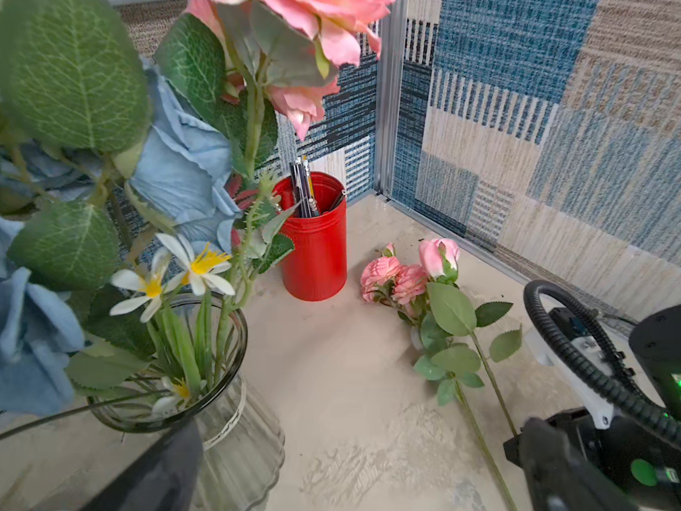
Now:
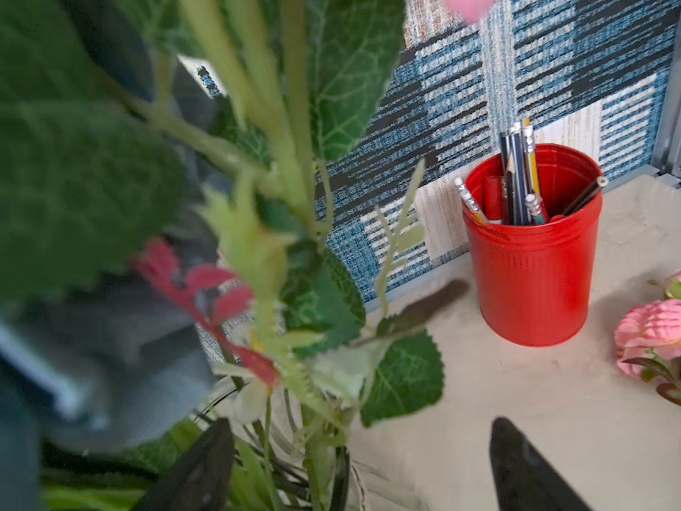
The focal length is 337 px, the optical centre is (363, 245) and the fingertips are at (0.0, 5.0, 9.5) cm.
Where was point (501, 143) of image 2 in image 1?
[290, 169]
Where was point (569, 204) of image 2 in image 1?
[331, 206]
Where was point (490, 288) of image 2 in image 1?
[290, 268]
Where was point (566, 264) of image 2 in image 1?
[331, 243]
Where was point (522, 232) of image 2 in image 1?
[306, 221]
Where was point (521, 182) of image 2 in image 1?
[304, 192]
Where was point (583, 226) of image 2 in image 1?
[338, 218]
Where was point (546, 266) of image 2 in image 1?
[321, 243]
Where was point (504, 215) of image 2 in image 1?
[296, 212]
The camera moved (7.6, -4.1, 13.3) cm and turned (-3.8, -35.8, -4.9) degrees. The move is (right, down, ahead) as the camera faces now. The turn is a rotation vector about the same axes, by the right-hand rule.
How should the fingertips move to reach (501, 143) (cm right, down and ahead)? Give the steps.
In image 1: (290, 169)
Lens distortion: small, but non-square pixels can throw off triangulation
Estimated depth ≈ 29.3 cm
Right of the camera ≈ 12.1 cm
Down from the camera ≈ -8.3 cm
From the fingertips = (right, down, depth) − fingertips = (12.1, -8.3, 29.3) − (0.0, 5.0, 9.5) = (12.1, -13.3, 19.8) cm
Between the fingers? no
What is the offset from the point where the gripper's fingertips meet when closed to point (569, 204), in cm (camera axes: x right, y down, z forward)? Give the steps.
In image 1: (331, 206)
Lens distortion: small, but non-square pixels can throw off triangulation
Estimated depth ≈ 27.4 cm
Right of the camera ≈ 16.9 cm
Down from the camera ≈ -3.1 cm
From the fingertips = (right, down, depth) − fingertips = (16.9, -3.1, 27.4) − (0.0, 5.0, 9.5) = (16.9, -8.1, 17.9) cm
Between the fingers? no
